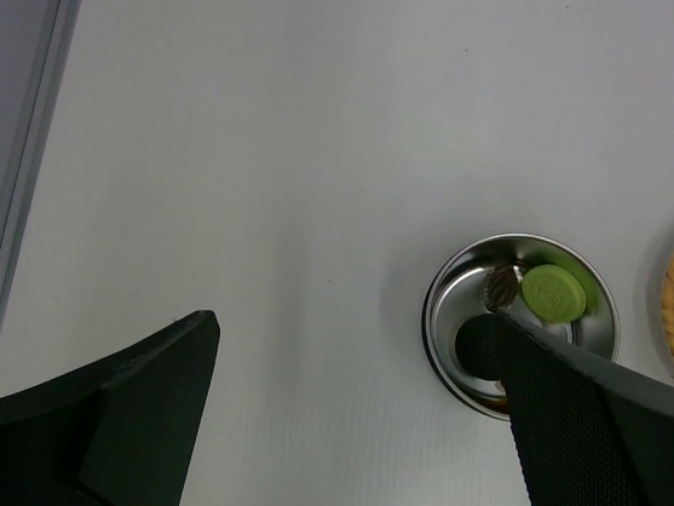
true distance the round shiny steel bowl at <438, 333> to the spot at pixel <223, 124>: 0.26 m
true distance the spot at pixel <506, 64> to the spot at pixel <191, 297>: 0.33 m
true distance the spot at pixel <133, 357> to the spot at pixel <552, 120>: 0.38 m
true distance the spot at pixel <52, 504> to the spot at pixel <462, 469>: 0.31 m
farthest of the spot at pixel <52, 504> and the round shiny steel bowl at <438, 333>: the round shiny steel bowl at <438, 333>
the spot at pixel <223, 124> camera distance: 0.42 m
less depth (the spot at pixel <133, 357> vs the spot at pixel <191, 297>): the spot at pixel <133, 357>
